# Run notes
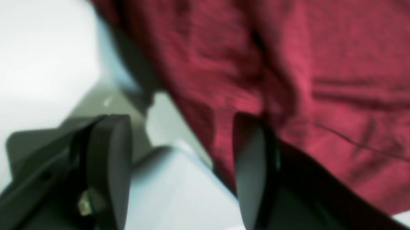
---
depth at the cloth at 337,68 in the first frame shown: 15.6 cm
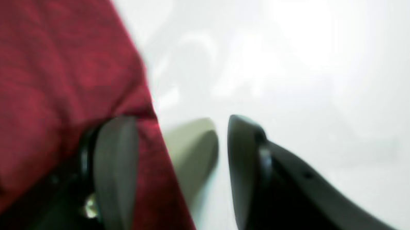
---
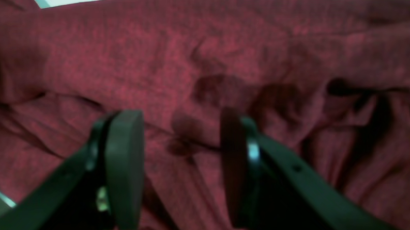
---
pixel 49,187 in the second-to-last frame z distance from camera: 7.0 cm
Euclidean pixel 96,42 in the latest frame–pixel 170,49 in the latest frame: 4.8 cm
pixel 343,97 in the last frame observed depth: 16.5 cm
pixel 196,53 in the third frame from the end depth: 10.9 cm
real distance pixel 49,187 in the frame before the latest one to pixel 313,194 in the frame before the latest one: 6.6 cm
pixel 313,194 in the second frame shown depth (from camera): 6.7 cm
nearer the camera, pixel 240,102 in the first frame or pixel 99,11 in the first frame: pixel 99,11 in the first frame
